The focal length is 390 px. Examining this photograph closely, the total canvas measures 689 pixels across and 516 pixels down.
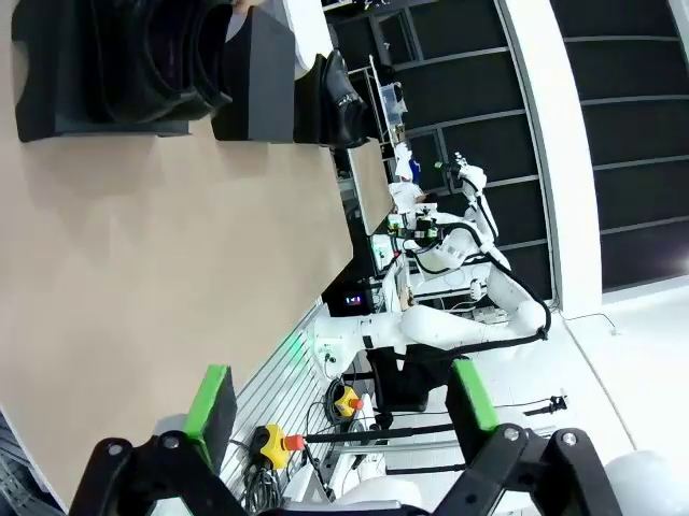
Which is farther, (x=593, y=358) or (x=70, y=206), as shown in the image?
(x=593, y=358)

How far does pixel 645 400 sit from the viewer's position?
7.052ft

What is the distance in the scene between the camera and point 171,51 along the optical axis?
287 mm

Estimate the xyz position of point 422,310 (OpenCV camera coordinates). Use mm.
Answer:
(232, 137, 1132)

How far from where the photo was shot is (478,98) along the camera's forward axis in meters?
4.049

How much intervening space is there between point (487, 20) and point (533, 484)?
4.919 m

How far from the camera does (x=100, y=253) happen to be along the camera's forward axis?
36.3 centimetres

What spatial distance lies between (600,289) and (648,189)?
1.284 meters

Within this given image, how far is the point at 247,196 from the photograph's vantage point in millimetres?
700

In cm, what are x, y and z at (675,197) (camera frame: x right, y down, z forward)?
(375.7, -75.6, 322.5)

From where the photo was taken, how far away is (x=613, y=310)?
3.528 meters

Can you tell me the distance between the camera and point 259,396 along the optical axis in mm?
866

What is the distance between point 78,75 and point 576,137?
4441mm

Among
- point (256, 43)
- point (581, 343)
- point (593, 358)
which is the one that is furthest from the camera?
point (581, 343)

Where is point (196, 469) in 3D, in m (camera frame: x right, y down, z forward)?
(-0.038, 0.053, 0.087)

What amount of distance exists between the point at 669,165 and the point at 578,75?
1.446 m

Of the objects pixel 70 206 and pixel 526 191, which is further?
pixel 526 191

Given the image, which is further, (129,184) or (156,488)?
(129,184)

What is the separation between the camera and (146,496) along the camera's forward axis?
0.279ft

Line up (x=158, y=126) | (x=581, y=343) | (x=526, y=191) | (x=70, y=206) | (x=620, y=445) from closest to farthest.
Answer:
(x=70, y=206) < (x=158, y=126) < (x=620, y=445) < (x=581, y=343) < (x=526, y=191)

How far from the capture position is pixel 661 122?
307.1 centimetres

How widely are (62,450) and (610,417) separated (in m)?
3.039

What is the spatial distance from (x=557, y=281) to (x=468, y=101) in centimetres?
229.4
